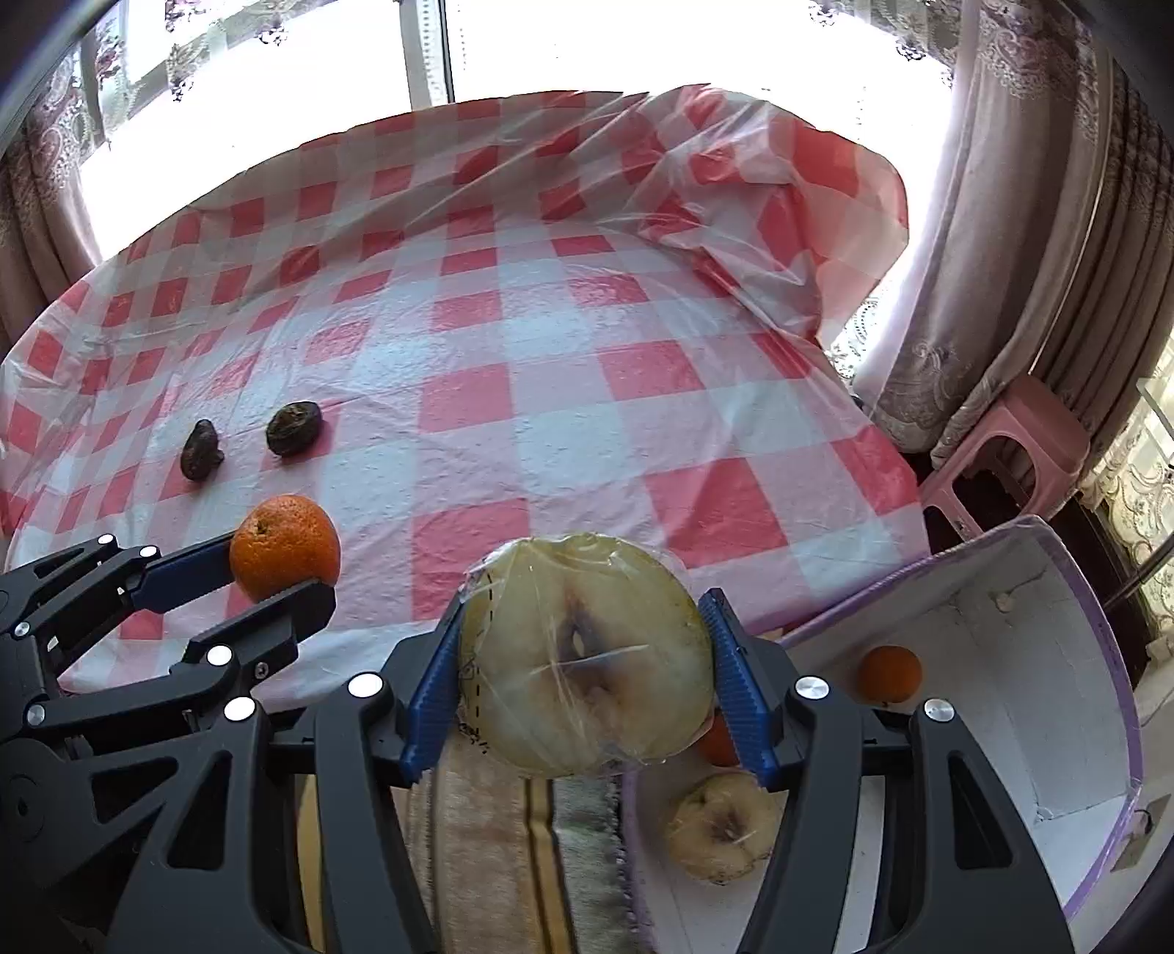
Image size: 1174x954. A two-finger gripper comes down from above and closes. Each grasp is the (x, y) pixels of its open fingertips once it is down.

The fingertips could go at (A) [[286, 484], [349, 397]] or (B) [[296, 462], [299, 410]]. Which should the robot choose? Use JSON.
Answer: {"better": "B", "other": "slips"}

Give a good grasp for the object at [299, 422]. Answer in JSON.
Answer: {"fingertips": [[268, 478], [332, 395]]}

